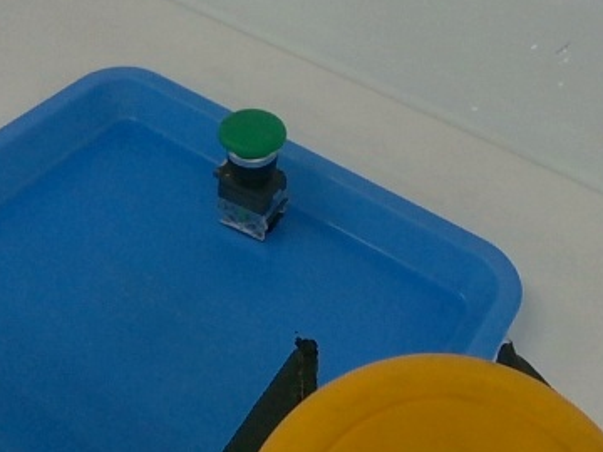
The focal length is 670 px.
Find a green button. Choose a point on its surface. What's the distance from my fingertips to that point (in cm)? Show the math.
Where the fingertips would meet: at (399, 374), depth ≈ 10.1 cm
Green button: at (253, 134), depth ≈ 37.2 cm
Ahead = object depth − fingertip depth = 37.2 − 10.1 = 27.1 cm
Right of the fingertips ≈ -5.7 cm
Down from the fingertips ≈ -7.3 cm
Total distance = √(ahead² + right² + down²) = √(27.1² + (-5.7)² + (-7.3)²) = 28.6 cm
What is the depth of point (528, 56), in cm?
49.4
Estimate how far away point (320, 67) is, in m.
0.559
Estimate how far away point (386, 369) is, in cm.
7.2
